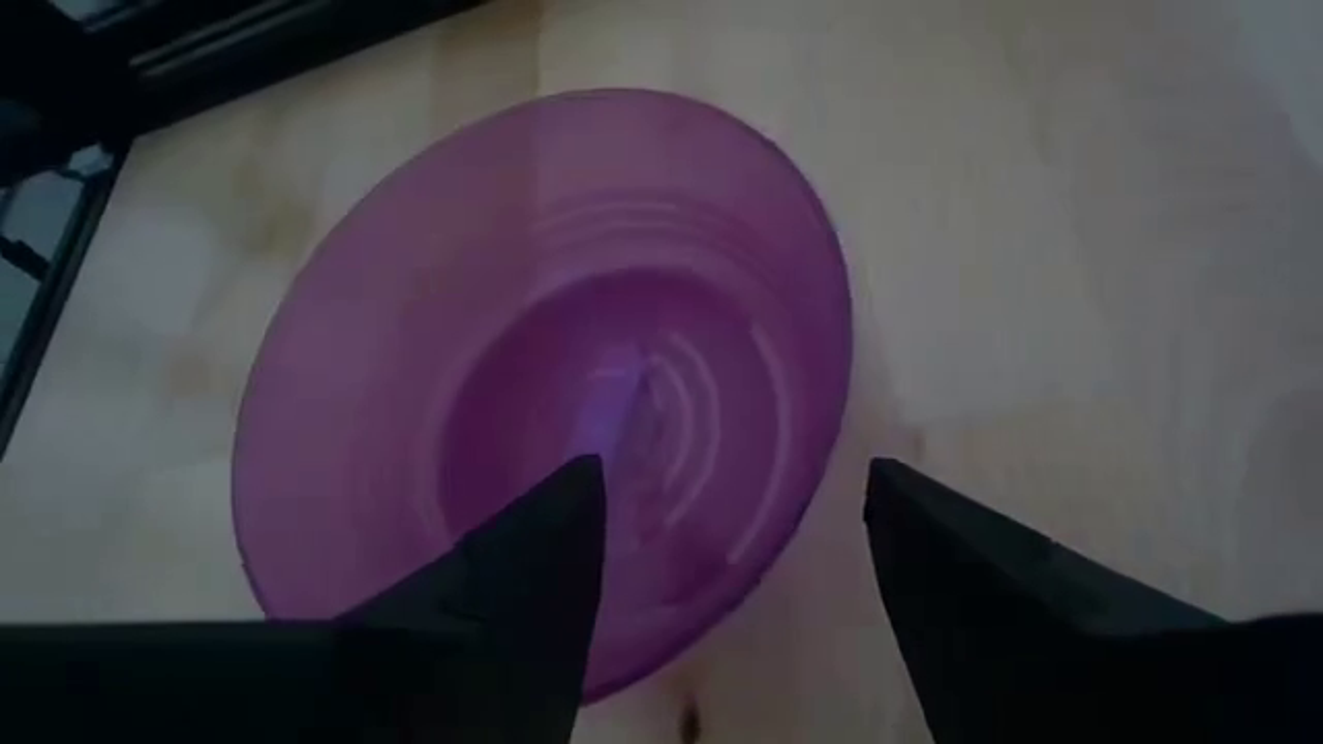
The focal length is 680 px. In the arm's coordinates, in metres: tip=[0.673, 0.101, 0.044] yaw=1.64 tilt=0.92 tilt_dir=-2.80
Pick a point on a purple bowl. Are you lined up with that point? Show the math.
Purple bowl: at (571, 296)
Spot straight below the gripper: (772, 541)
Gap right in the picture ≈ -0.045 m
Gap up in the picture ≈ 0.063 m
Picture right, in the arm's axes = (cos(yaw), sin(yaw)) = (cos(1.64), sin(1.64)) = (-0.069, 0.998)
Picture up, in the arm's axes = (-sin(yaw), cos(yaw)) = (-0.998, -0.069)
Move = gap right × picture right + gap up × picture up = -0.045 × (-0.069, 0.998) + 0.063 × (-0.998, -0.069) = (-0.060, -0.049) m
Target = tip + move = (0.673, 0.101) + (-0.060, -0.049) = (0.613, 0.052) m
Distance to move = √((-0.060)² + (-0.049)²) = 0.077 m
Lined up (within 0.02 m)? 0.077 ≥ 0.02, so no
